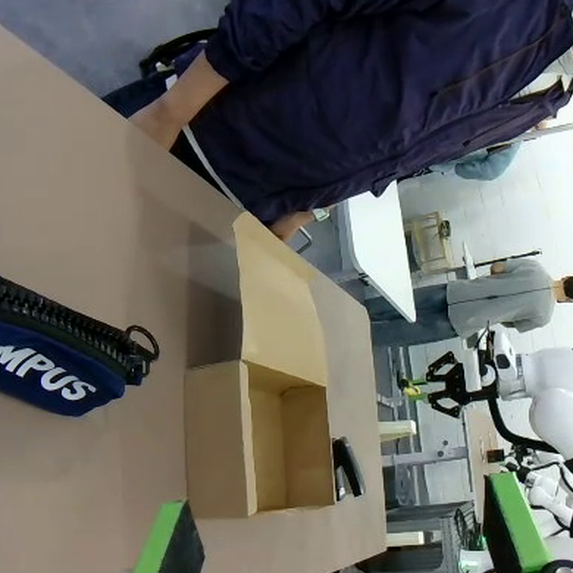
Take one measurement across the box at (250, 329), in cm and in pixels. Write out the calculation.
Physical size ~ 41.7 cm
Opposite edges: (244, 215), (262, 511)
Size in the image = sqrt((262 - 244)**2 + (511 - 215)**2) = 297 px
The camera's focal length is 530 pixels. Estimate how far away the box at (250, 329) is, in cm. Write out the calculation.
Depth = focal length * physical size / size in the image = 530 * 41.7 / 297 = 74.4 cm
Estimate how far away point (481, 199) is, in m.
4.55
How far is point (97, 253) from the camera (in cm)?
52.7
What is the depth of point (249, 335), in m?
0.63
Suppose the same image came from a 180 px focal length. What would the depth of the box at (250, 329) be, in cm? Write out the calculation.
Depth = focal length * physical size / size in the image = 180 * 41.7 / 297 = 25.3 cm
